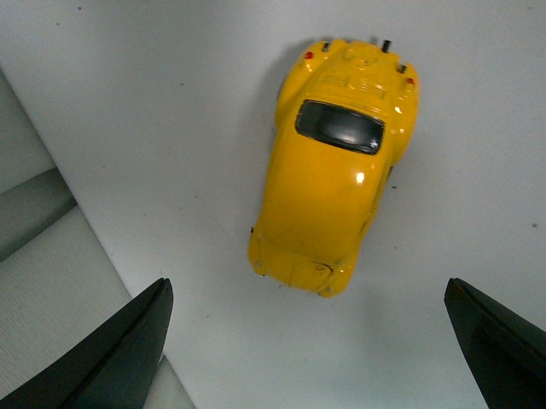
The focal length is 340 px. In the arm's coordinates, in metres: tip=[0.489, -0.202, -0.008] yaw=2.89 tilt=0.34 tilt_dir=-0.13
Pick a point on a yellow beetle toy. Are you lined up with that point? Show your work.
Yellow beetle toy: pixel (332, 170)
Where the gripper would land: (315, 247)
Gap right in the image: about 0.001 m
Gap up in the image: about 0.027 m
Image right, in the arm's axes = (cos(yaw), sin(yaw)) = (cos(2.89), sin(2.89)) = (-0.969, 0.249)
Image up, in the arm's axes = (-sin(yaw), cos(yaw)) = (-0.249, -0.969)
Move = gap right * image right + gap up * image up = 0.001 * (-0.969, 0.249) + 0.027 * (-0.249, -0.969) = (-0.008, -0.026) m
Target = tip + move = (0.489, -0.202) + (-0.008, -0.026) = (0.481, -0.228) m
Distance to move = sqrt((-0.008)^2 + (-0.026)^2) = 0.027 m
Lined up (within 0.02 m)? 0.027 >= 0.02, so no
